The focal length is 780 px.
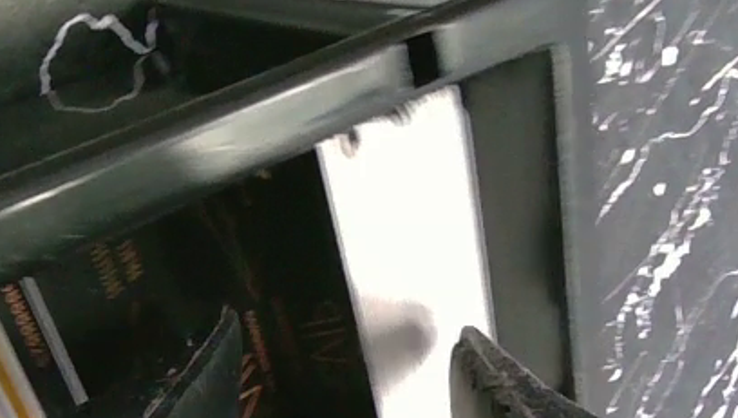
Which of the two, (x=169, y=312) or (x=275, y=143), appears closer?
(x=275, y=143)

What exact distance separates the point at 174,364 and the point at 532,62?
7.1 centimetres

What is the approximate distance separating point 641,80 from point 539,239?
0.15 m

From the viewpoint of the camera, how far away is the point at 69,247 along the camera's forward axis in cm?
8.5

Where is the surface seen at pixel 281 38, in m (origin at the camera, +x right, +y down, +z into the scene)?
(-0.014, -0.027, 0.126)

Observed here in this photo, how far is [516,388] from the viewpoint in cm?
10.6

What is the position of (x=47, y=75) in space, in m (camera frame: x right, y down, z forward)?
(-0.063, -0.026, 0.152)

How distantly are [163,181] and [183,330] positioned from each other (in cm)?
8.2

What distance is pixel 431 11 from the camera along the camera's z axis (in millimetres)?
107

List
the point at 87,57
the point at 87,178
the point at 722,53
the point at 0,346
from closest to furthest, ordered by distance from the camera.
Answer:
1. the point at 87,178
2. the point at 0,346
3. the point at 87,57
4. the point at 722,53

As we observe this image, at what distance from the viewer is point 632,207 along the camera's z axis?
282 mm

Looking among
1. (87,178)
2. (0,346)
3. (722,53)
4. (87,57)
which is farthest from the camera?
(722,53)

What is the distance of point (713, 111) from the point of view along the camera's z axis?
0.30 meters

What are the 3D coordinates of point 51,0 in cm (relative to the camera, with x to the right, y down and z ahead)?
(-6.0, -3.9, 14.9)

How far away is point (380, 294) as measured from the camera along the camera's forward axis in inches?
5.43

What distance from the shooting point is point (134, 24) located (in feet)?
0.52

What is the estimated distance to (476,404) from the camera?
0.354 ft

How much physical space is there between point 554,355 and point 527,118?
0.05 metres

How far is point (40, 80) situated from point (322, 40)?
0.07m

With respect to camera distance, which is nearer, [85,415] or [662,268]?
[85,415]

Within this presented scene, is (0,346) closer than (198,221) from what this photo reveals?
Yes

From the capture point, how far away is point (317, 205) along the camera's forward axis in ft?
0.43

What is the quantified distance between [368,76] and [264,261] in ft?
0.23
